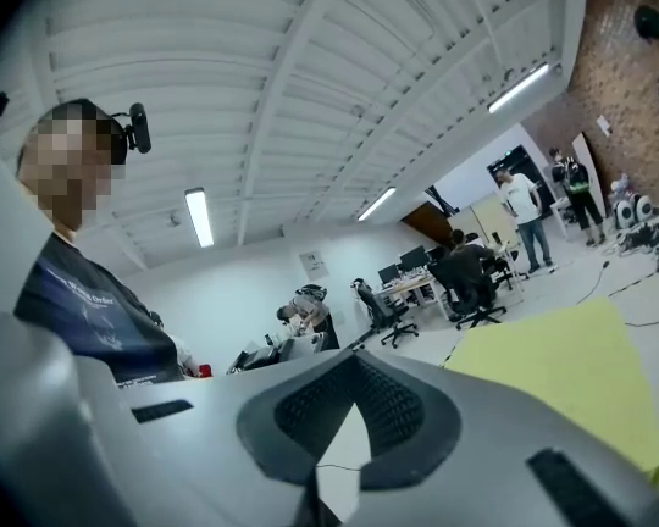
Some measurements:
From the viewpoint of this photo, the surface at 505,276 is 216.0 cm away.
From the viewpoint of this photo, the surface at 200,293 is 285.1 cm away.
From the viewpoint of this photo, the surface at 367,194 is 401.3 cm away.
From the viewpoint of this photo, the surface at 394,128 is 198.0 cm away.
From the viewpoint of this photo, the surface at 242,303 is 308.9 cm away.
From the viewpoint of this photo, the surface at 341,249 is 436.1 cm away.
